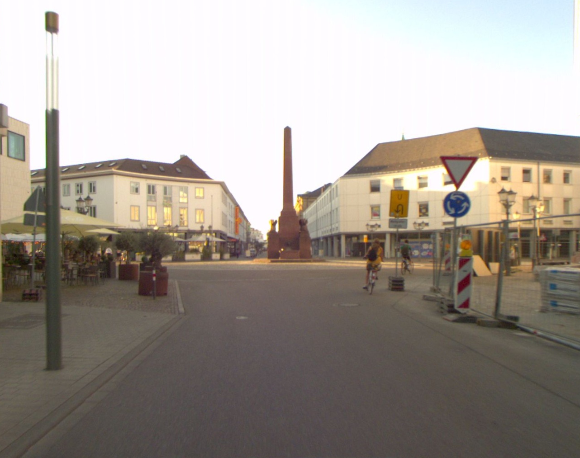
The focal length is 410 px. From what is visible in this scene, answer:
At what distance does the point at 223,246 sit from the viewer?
2512 inches

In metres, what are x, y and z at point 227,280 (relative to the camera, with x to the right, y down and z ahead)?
(-3.10, 2.54, 19.72)

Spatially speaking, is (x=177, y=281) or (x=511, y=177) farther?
(x=511, y=177)

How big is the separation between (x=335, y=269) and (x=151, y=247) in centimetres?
1331

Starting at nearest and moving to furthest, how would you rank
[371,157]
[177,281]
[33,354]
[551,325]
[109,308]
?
[33,354] < [551,325] < [109,308] < [177,281] < [371,157]

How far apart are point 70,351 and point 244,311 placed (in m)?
4.99

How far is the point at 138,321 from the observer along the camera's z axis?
879cm

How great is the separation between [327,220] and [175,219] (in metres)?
28.0

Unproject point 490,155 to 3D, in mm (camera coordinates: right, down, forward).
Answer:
(22981, -8405, 50924)

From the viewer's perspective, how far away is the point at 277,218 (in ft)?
116

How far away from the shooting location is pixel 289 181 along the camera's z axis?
3556 cm

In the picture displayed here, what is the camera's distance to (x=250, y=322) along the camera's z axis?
8742mm

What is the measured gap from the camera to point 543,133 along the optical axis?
61.6m

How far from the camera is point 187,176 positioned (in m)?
58.6

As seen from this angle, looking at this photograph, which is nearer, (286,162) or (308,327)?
(308,327)

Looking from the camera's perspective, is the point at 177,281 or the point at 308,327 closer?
the point at 308,327

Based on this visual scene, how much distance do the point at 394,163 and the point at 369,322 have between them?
53.9 metres

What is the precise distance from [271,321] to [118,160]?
175ft

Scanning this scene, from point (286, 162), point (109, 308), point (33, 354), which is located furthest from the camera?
point (286, 162)

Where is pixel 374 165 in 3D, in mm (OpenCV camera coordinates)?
(11663, -8885, 60737)

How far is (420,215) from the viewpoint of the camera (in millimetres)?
56134

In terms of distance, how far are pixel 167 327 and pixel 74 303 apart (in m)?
4.74

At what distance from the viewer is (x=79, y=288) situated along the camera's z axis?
15778mm
